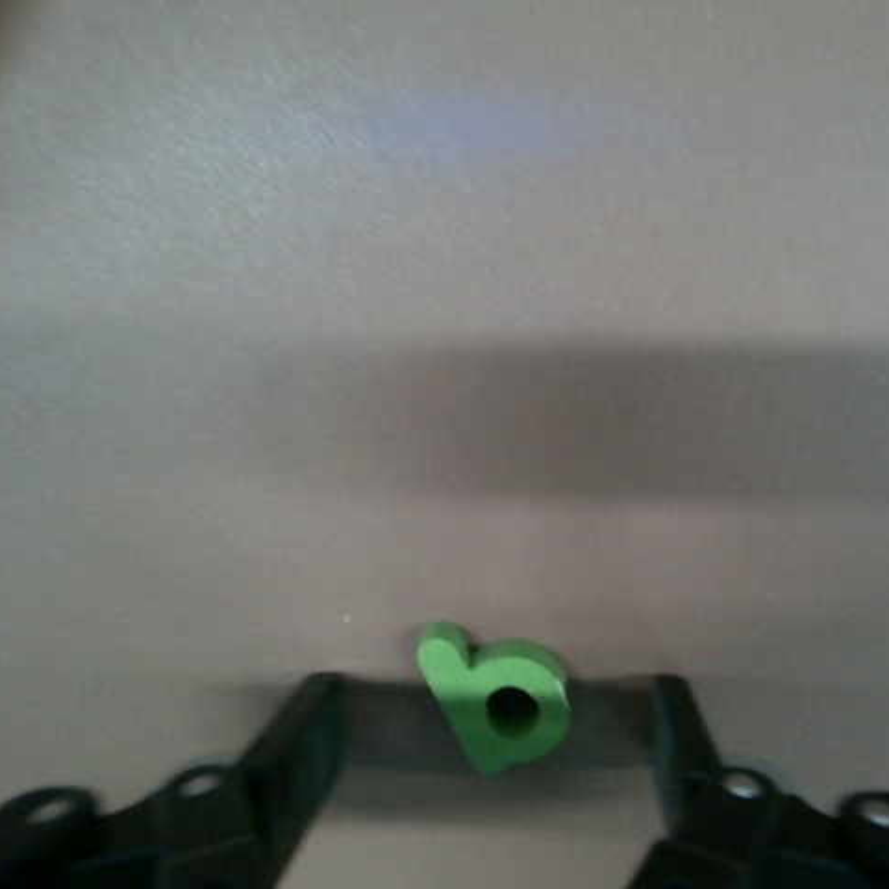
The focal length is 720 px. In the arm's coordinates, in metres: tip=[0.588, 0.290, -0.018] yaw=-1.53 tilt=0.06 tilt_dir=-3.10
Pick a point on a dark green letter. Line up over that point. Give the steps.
Dark green letter: at (502, 701)
Going straight down, the gripper lands at: (501, 708)
Error right in the image ≈ 0.001 m
Error up in the image ≈ 0.009 m
Image right, in the arm's axes = (cos(yaw), sin(yaw)) = (cos(-1.53), sin(-1.53)) = (0.041, -0.999)
Image up, in the arm's axes = (-sin(yaw), cos(yaw)) = (0.999, 0.041)
Move = error right × image right + error up × image up = 0.001 × (0.041, -0.999) + 0.009 × (0.999, 0.041) = (0.009, -0.001) m
Goal = tip + move = (0.588, 0.290) + (0.009, -0.001) = (0.597, 0.289) m
Length of the move = √(0.009² + (-0.001)²) = 0.009 m
Already lined up (within 0.02 m)? 0.009 < 0.02, so yes
